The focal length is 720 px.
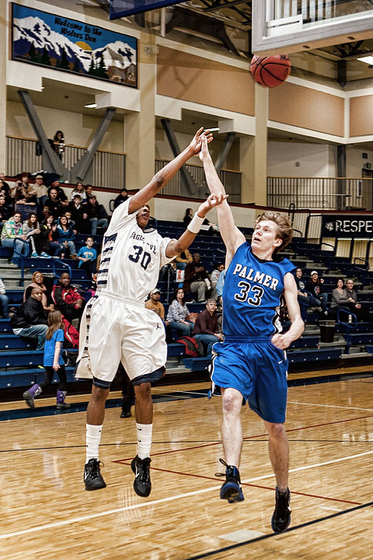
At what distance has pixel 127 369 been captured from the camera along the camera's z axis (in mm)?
4777

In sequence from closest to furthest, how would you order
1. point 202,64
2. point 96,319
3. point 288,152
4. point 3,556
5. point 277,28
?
1. point 3,556
2. point 96,319
3. point 277,28
4. point 202,64
5. point 288,152

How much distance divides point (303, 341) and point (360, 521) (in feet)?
36.0

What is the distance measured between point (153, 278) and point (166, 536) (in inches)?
64.3

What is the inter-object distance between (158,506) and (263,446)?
2367mm

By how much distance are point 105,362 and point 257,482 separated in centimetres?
175

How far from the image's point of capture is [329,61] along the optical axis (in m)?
24.8

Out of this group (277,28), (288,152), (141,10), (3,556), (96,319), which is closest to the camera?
(3,556)

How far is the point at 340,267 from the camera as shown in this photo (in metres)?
22.0

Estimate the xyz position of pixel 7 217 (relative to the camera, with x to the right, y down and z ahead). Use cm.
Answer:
(-346, -121, 1391)

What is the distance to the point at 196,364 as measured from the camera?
41.1 ft

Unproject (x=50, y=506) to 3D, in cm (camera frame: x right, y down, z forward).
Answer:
(-91, 153, 486)

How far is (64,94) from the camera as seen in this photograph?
19.7 metres

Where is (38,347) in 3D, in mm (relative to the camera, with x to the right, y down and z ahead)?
(-2269, 1030, 11039)

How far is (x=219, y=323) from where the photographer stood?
13289 millimetres

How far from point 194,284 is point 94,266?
7.09ft

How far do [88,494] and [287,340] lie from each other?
2226 millimetres

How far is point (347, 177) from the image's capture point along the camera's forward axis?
26.0 metres

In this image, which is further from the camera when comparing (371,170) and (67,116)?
(371,170)

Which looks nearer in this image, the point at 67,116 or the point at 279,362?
the point at 279,362

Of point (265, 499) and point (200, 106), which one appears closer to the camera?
point (265, 499)

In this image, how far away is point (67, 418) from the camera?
865cm

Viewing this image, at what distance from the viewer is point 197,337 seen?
41.7 feet
